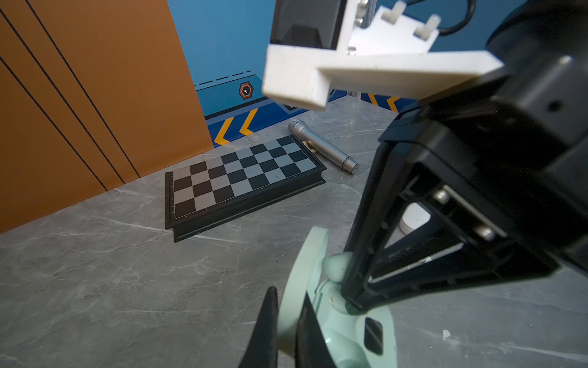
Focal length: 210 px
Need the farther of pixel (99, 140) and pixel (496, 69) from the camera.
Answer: pixel (99, 140)
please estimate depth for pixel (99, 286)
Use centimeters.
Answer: ~32.1 centimeters
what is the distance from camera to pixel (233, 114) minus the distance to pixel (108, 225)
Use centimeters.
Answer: ~20.1 centimeters
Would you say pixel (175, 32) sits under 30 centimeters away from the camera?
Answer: no
